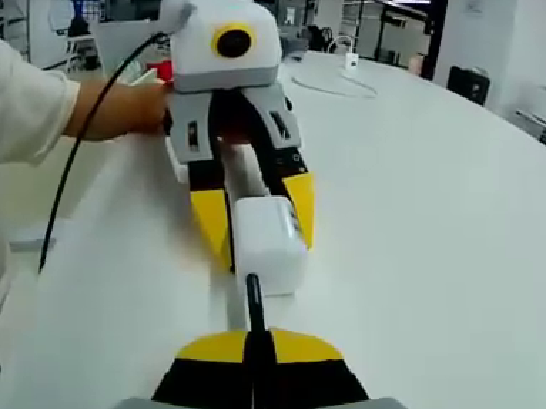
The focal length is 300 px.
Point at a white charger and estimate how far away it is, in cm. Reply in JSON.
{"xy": [268, 244], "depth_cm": 14.7}
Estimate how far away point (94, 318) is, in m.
0.133
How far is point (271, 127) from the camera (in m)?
0.208
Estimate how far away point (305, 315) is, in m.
0.152
